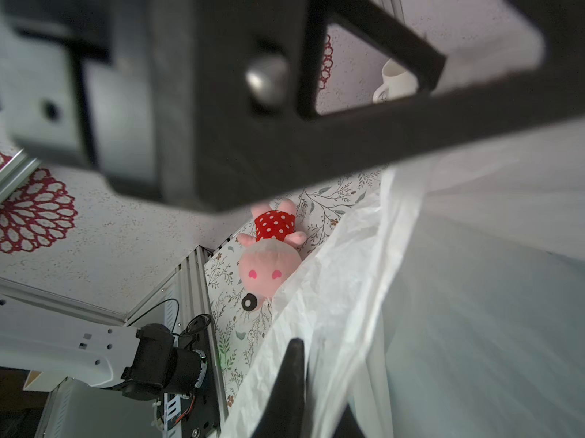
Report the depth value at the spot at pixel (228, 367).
43.4 cm.

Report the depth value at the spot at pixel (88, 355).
31.8 cm.

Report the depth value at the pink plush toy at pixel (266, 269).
39.8 cm.

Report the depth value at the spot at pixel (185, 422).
41.8 cm.

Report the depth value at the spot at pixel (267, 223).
47.5 cm.

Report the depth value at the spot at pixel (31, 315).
29.7 cm.

